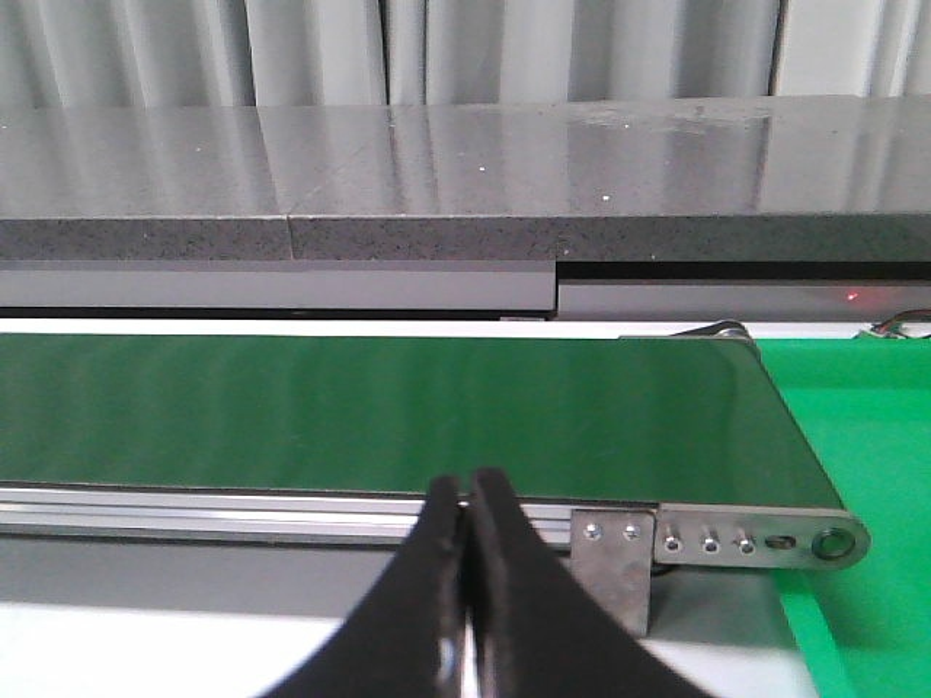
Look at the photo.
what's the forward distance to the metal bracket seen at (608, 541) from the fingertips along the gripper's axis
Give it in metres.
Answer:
The forward distance from the fingertips along the approach axis to the metal bracket seen at (608, 541) is 0.149 meters.
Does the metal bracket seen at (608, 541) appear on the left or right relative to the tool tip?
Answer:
The metal bracket seen at (608, 541) lies to the gripper's right.
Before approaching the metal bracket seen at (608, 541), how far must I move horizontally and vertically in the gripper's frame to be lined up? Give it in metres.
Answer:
In the gripper's frame, pointing the fingers straight at the metal bracket seen at (608, 541) calls for a shift of 0.057 meters right and 0.113 meters down.
